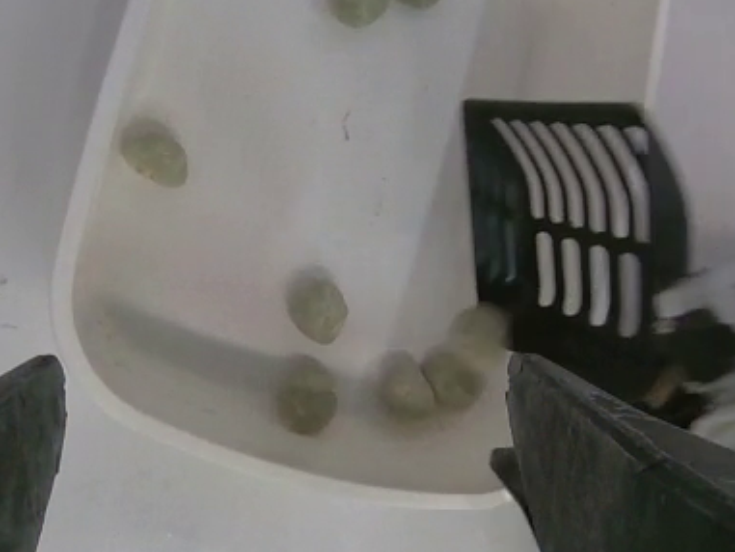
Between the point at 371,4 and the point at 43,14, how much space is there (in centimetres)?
17.8

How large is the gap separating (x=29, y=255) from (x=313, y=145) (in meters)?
0.16

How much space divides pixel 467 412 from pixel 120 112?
25.5 centimetres

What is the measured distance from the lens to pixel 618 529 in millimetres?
103

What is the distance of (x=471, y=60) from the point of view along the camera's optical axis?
470mm

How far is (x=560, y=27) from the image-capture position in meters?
0.49

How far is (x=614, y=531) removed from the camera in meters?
0.10

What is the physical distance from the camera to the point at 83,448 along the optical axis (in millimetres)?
362

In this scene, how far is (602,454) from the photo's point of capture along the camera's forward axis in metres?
0.11

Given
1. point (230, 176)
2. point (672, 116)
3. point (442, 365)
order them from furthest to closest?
point (672, 116) > point (442, 365) > point (230, 176)

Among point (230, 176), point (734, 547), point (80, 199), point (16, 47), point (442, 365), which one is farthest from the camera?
point (442, 365)

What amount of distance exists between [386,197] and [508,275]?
4.61 inches

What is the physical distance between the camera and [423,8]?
455mm

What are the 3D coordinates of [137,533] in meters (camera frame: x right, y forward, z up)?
(-0.118, 0.374, -0.132)

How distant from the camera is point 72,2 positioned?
36.2 cm

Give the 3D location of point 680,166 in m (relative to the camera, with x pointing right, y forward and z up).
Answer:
(0.220, 0.555, 0.077)

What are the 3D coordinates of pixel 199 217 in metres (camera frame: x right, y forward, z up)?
(-0.089, 0.389, 0.031)

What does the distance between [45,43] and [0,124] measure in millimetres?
46

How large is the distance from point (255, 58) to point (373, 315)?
158 mm

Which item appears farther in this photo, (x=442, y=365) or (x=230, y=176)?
(x=442, y=365)

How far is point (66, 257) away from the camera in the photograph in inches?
11.50

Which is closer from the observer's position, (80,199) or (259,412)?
(80,199)
